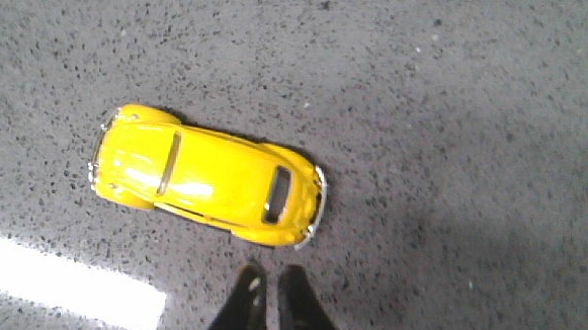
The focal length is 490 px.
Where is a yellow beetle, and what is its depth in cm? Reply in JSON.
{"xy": [256, 190], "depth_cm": 21.3}
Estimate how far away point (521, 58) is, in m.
0.262
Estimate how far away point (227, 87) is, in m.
0.255
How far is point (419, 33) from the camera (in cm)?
26.2
